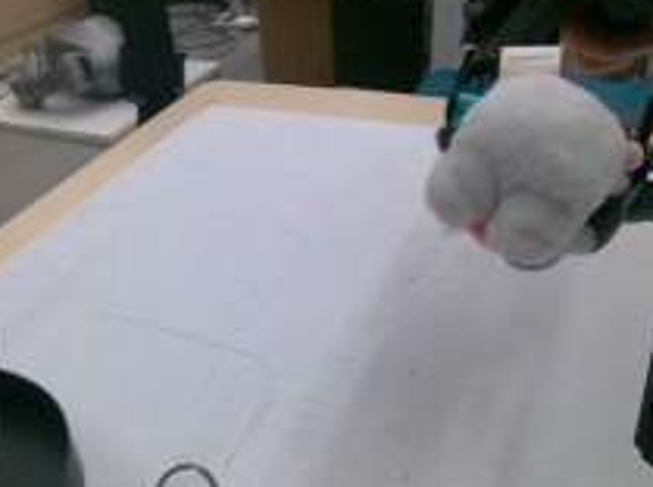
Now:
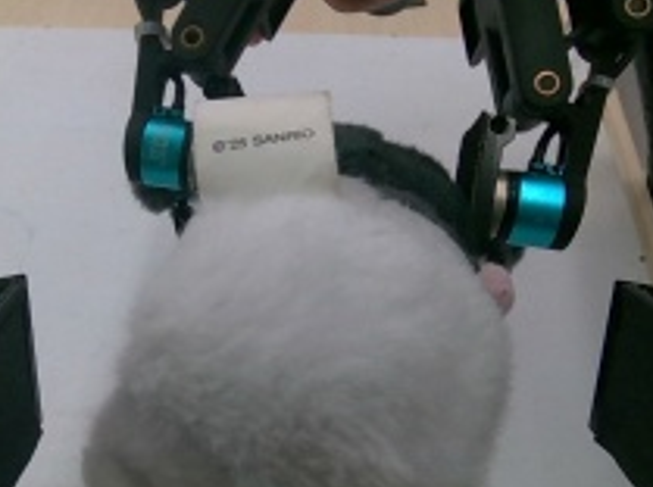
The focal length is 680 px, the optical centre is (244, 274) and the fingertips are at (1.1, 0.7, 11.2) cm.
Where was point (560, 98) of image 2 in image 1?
out of view
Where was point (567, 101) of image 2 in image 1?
out of view
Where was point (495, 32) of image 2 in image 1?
out of view
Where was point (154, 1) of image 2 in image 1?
[475, 36]
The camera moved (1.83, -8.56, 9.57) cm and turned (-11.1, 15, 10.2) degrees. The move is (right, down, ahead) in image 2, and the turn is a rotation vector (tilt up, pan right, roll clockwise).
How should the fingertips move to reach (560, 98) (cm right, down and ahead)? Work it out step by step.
In image 1: out of view, so can't triangulate
Depth ~ 13.2 cm
Right of the camera = (x - centre x) * depth / focal length = (560 - 244) * 13.2 / 680 = 6.1 cm
Down from the camera = (y - centre y) * depth / focal length = (98 - 274) * 13.2 / 680 = -3.4 cm
Offset = (right, down, depth) - fingertips = (6.1, -3.4, 13.2) - (1.1, 0.7, 11.2) = (5.0, -4.1, 2.0) cm
Between the fingers? no
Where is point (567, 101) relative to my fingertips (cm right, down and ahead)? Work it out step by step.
In image 1: out of view, so can't triangulate
Depth ~ 13.3 cm
Right of the camera = (x - centre x) * depth / focal length = (567 - 244) * 13.3 / 680 = 6.3 cm
Down from the camera = (y - centre y) * depth / focal length = (101 - 274) * 13.3 / 680 = -3.4 cm
Offset = (right, down, depth) - fingertips = (6.3, -3.4, 13.3) - (1.1, 0.7, 11.2) = (5.2, -4.1, 2.1) cm
Between the fingers? no
